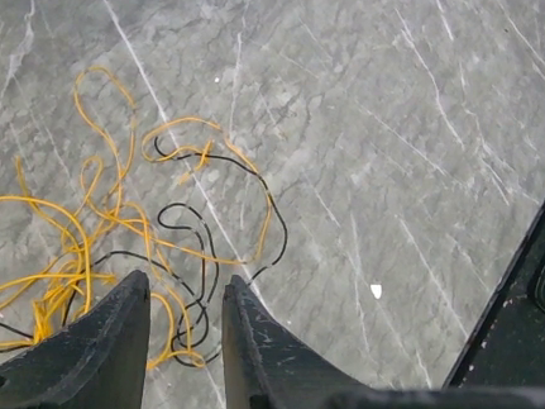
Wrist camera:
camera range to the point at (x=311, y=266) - 36.5 centimetres.
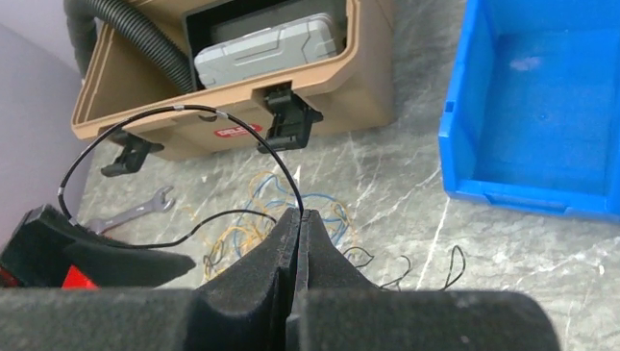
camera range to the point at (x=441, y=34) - 55.3 centimetres.
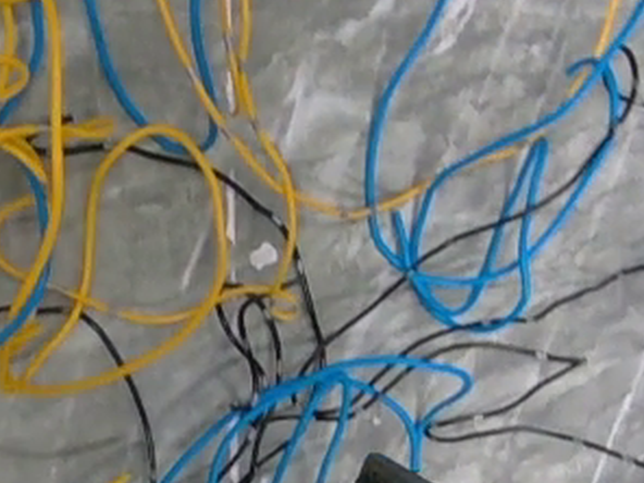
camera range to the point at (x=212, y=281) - 22.9 centimetres.
